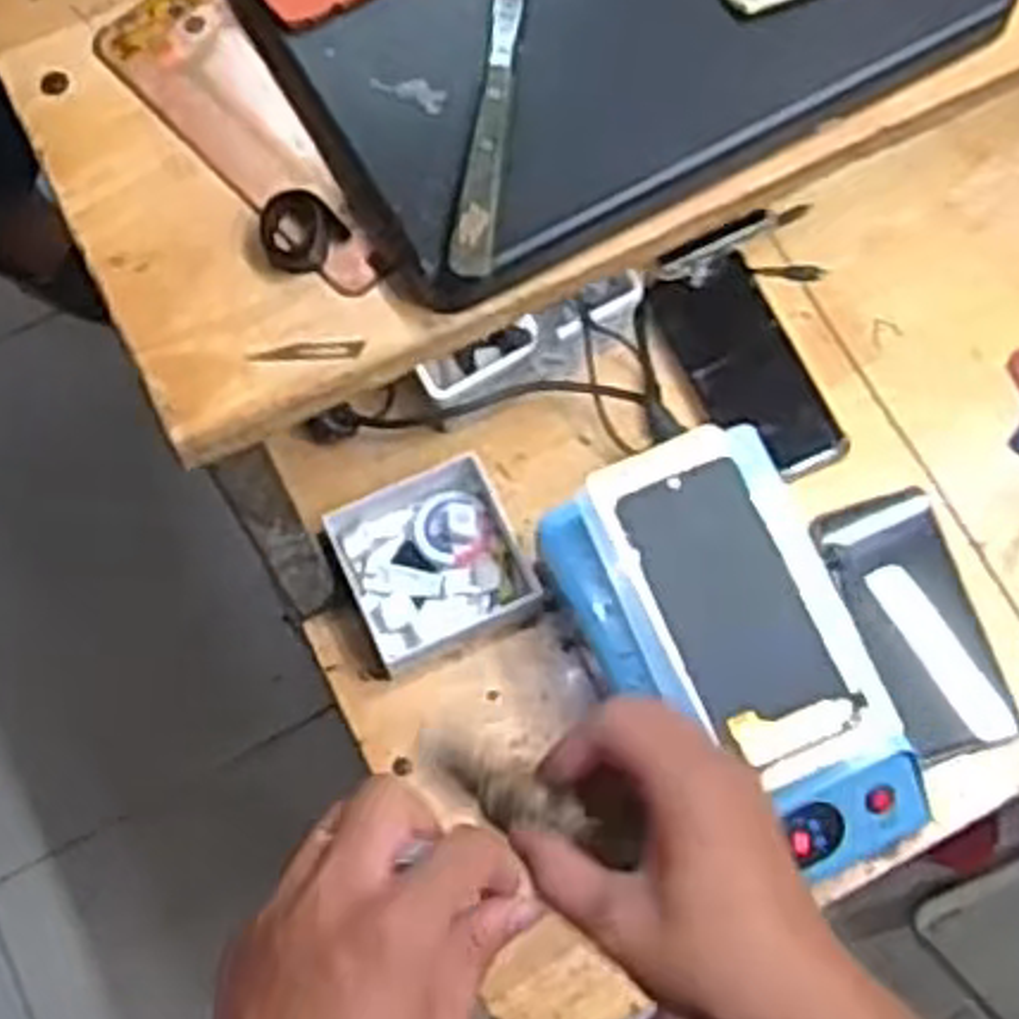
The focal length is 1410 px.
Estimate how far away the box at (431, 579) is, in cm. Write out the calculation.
Edges: (348, 601), (513, 531)
Actual span ≈ 11.1 cm
Span in the image = √((513 - 348)² + (601 - 531)²) = 179 px
Depth = focal length × actual span / span in the image = 1410 × 11.1 / 179 = 87.4 cm
